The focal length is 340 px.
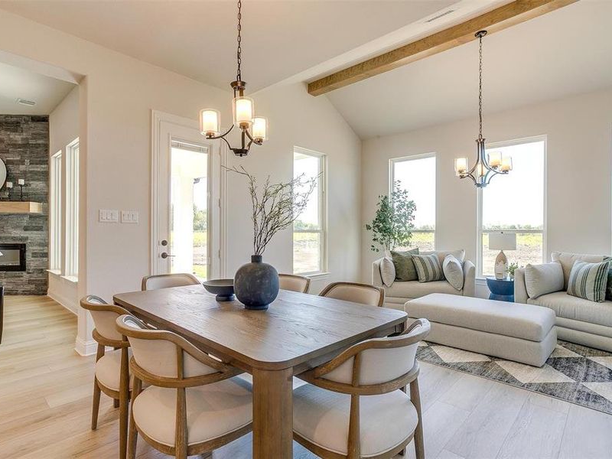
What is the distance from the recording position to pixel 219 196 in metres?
4.08

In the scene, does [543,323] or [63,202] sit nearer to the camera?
[543,323]

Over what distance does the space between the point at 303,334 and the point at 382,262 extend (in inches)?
140

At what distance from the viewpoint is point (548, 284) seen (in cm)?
381

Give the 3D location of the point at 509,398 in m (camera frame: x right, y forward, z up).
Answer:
(1.42, 2.41, -1.18)

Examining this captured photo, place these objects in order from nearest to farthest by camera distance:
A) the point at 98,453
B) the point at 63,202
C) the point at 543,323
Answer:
1. the point at 98,453
2. the point at 543,323
3. the point at 63,202

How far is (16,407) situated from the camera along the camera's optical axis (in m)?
2.19

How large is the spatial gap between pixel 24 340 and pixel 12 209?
297 centimetres

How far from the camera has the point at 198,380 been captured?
1.23m

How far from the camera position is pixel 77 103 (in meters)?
4.55

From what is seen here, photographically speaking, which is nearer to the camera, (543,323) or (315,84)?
(543,323)

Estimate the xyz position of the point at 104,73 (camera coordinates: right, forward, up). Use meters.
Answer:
(-1.91, 3.15, 1.48)

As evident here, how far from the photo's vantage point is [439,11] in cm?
272

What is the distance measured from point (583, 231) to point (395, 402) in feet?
14.1

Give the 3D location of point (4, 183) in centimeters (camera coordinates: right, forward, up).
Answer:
(-506, 554, 78)

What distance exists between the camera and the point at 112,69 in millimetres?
3202

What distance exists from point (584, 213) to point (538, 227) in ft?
1.75

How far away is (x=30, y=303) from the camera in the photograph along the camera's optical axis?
510 centimetres

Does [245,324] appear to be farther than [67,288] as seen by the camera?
No

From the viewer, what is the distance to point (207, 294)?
225 cm

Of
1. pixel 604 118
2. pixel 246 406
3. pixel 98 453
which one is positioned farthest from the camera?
pixel 604 118

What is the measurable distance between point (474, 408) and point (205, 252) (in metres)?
3.02

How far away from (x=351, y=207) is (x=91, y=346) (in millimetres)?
4475
